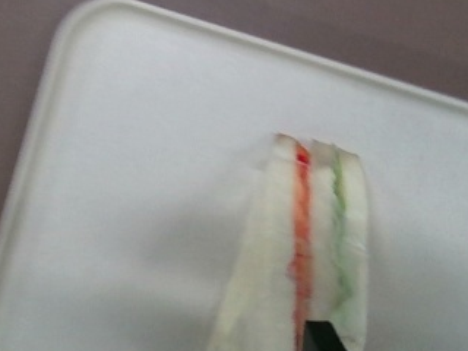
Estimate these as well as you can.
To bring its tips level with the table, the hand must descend 161 mm.
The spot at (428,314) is 0 mm above the table.
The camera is 321 mm above the table.
